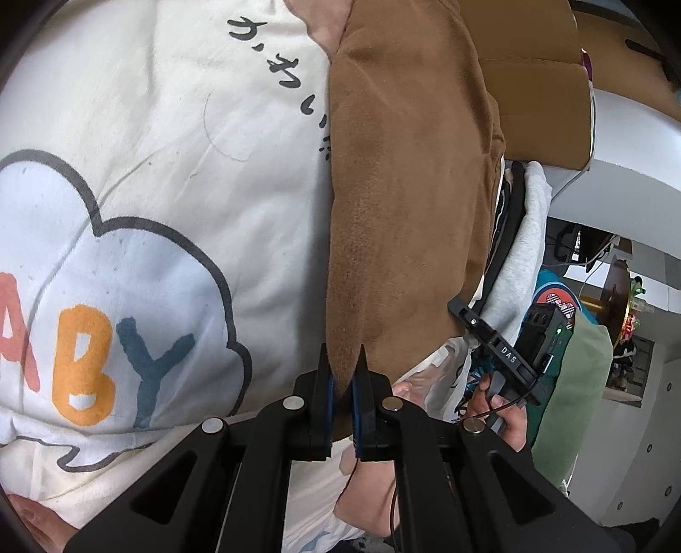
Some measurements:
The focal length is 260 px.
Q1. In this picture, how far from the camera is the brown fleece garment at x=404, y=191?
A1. Its depth is about 0.167 meters.

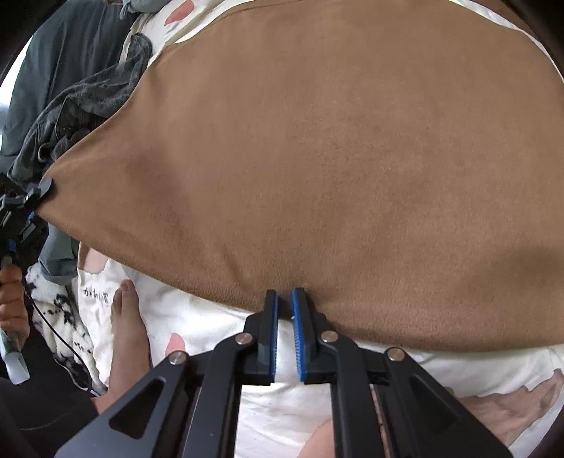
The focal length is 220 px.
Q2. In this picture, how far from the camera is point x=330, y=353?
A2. Its depth is about 0.072 meters.

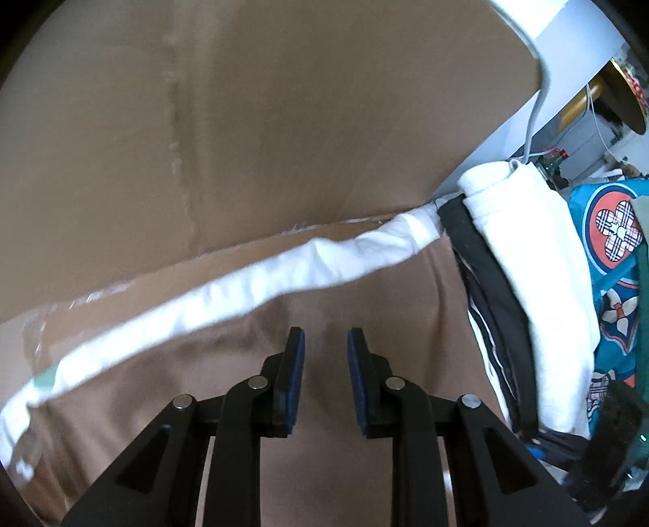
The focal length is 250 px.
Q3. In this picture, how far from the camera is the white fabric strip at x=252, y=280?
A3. Its depth is about 0.169 meters.

